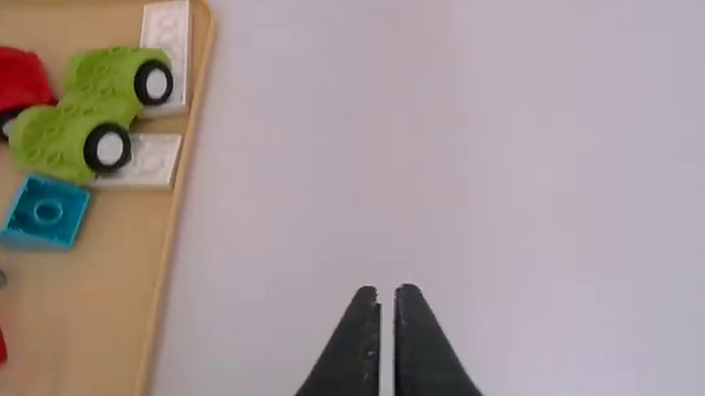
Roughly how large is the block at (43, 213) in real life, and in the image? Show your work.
Physical size ≈ 3.7 cm
Endpoints: (31, 249), (55, 181)
Apparent size = sqrt((55 - 31)^2 + (249 - 181)^2) = 72 px
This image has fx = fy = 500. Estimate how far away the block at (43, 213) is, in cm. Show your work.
Distance from the camera = focal length * physical size / apparent size = 500 * 3.7 / 72 = 25.7 cm
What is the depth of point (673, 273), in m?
0.263
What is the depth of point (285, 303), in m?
0.255
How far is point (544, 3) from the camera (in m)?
0.373
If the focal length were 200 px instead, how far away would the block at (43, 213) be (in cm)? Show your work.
Distance from the camera = focal length * physical size / apparent size = 200 * 3.7 / 72 = 10.3 cm
